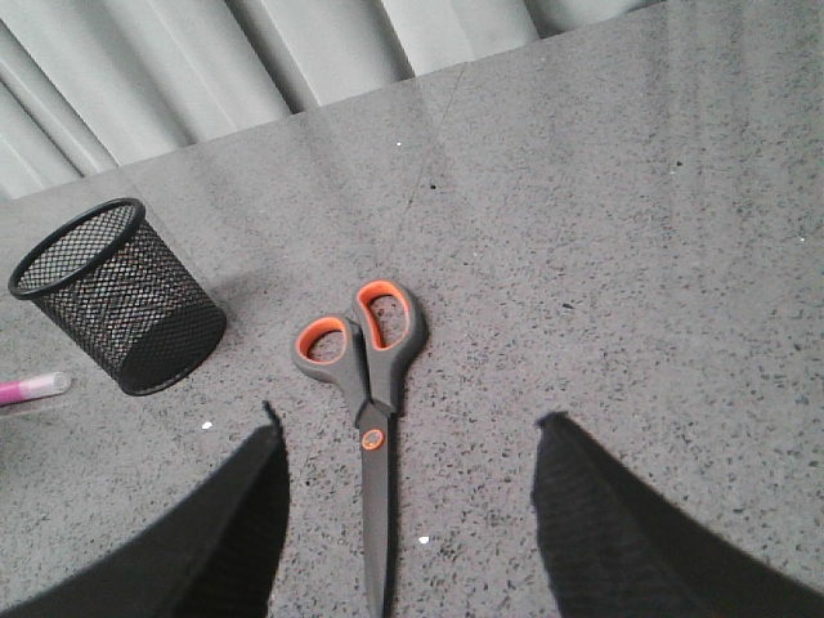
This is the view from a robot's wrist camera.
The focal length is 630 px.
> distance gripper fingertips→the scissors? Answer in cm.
21.9 cm
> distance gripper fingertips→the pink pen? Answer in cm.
43.7 cm
